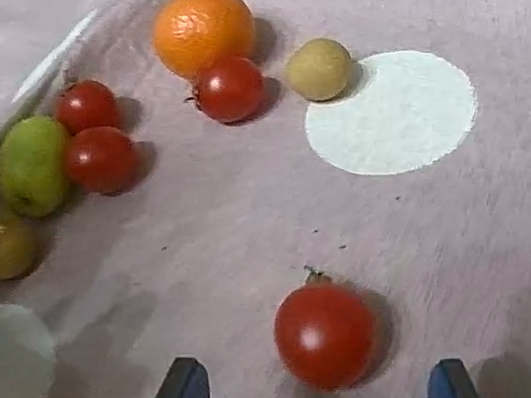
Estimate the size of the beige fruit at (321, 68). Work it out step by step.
Real span ≈ 2.6 cm
Edges: (298, 92), (343, 47)
Span in the image = sqrt((343 - 298)^2 + (92 - 47)^2) = 64 px
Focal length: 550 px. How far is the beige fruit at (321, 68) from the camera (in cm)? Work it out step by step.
Depth = focal length * real span / span in the image = 550 * 2.6 / 64 = 22.3 cm
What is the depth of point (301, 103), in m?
0.228
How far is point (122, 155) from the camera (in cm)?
20.8
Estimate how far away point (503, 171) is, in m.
0.186
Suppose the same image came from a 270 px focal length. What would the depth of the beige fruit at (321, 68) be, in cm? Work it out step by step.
Depth = focal length * real span / span in the image = 270 * 2.6 / 64 = 11.0 cm
